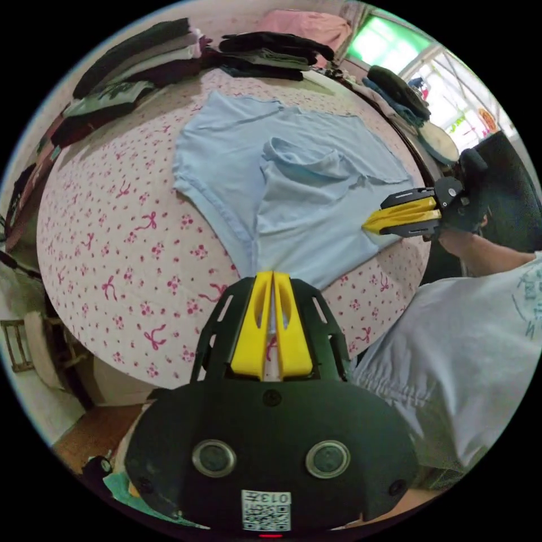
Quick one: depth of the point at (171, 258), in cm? 15.2
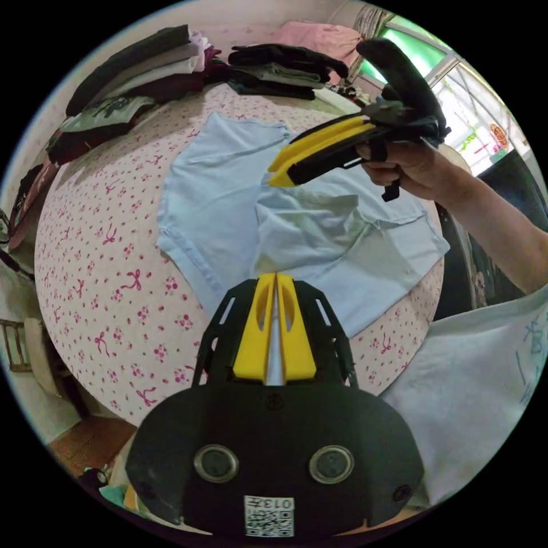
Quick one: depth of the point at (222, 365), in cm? 6.2
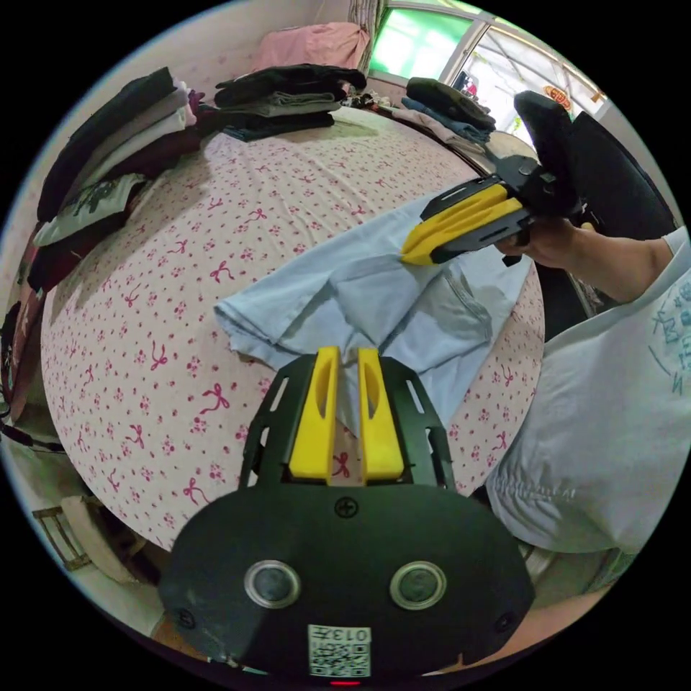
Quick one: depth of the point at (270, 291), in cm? 18.4
